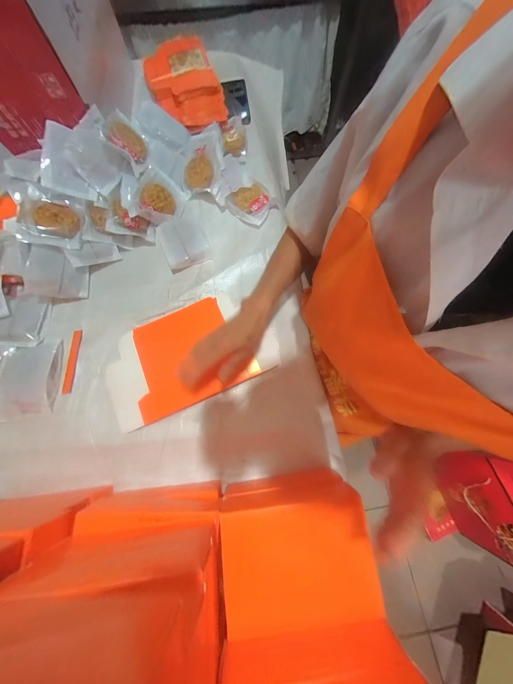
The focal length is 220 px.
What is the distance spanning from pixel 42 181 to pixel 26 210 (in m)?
0.071

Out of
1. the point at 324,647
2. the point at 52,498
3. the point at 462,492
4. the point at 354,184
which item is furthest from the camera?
the point at 462,492

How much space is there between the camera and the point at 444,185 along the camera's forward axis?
119mm

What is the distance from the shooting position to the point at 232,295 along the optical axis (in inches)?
17.69

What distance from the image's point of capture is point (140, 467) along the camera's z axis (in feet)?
1.168

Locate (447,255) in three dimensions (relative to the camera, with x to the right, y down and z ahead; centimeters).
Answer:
(11.3, -5.1, 12.9)

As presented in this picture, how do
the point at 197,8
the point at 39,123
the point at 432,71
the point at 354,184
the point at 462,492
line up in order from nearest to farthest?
the point at 432,71, the point at 354,184, the point at 39,123, the point at 462,492, the point at 197,8

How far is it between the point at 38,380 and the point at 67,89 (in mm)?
505

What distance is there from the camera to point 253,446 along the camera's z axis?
1.218 feet

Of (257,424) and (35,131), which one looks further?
(35,131)

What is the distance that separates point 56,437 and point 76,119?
0.581 m

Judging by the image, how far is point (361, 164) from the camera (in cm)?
17.5

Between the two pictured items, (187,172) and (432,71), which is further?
(187,172)

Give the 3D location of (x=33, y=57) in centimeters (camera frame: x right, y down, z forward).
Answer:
(-33.8, -43.1, 33.1)

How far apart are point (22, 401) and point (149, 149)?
562mm

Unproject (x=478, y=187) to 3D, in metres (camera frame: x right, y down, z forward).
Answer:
(0.116, -0.081, 0.114)

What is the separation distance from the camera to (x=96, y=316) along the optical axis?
1.412ft

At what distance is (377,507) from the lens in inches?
35.34

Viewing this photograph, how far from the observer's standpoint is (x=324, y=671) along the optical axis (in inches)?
7.58

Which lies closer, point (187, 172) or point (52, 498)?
point (52, 498)

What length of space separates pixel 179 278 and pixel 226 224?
169mm

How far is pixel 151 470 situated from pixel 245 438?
0.160 m

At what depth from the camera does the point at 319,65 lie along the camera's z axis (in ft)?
3.535
